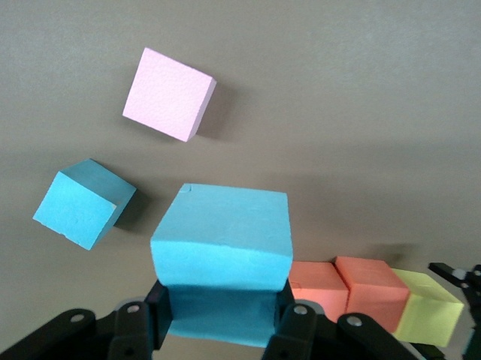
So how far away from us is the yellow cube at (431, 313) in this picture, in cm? 31.9 cm
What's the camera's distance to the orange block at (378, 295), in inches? 12.4 in
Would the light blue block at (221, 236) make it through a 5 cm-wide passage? No
